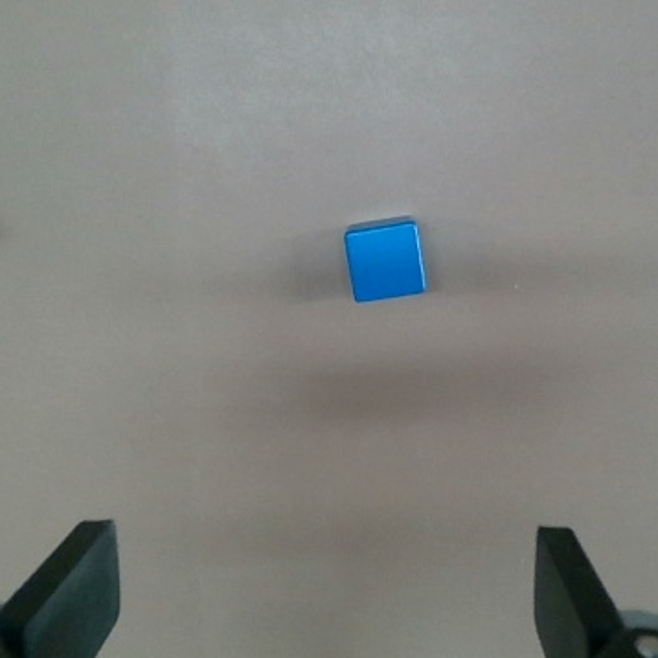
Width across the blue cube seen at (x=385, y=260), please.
5.1 cm.
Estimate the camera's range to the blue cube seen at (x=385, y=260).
48.2 cm.
